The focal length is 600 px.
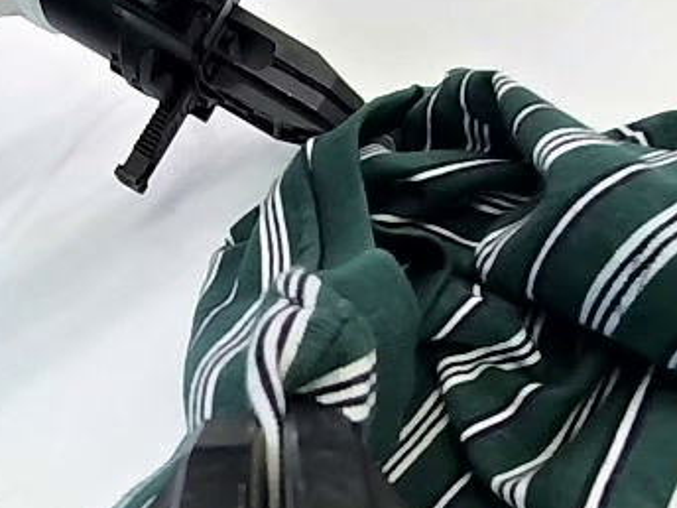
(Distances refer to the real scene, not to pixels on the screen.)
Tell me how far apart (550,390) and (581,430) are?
12 mm

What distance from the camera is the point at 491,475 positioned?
141 millimetres

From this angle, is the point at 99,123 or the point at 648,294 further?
the point at 99,123

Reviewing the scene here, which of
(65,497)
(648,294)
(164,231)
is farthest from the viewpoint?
(164,231)

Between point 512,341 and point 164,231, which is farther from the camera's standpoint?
point 164,231

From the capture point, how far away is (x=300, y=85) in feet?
0.791

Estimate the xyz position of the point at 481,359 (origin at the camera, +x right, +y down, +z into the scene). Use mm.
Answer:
(38, 28, 160)

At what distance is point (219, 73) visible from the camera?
0.782ft

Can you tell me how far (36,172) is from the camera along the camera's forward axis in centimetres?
34.8

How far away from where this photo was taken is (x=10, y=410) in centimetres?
23.7

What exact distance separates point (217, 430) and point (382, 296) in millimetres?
50

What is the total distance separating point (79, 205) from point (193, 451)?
27.2 centimetres

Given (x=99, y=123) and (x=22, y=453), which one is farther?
(x=99, y=123)

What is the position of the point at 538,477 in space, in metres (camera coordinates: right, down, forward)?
(0.046, 0.052, 0.136)

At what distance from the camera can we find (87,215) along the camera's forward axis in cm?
30.5

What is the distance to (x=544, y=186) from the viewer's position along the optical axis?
16.6 cm

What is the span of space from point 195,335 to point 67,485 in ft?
0.296

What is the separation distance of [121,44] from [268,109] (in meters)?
0.060

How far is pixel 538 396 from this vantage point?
0.149m

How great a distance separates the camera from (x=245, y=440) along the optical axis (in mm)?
76

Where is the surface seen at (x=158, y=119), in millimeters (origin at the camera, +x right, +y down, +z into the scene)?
(-70, -52, 238)

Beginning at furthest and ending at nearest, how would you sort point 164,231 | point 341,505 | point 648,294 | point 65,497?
point 164,231, point 65,497, point 648,294, point 341,505
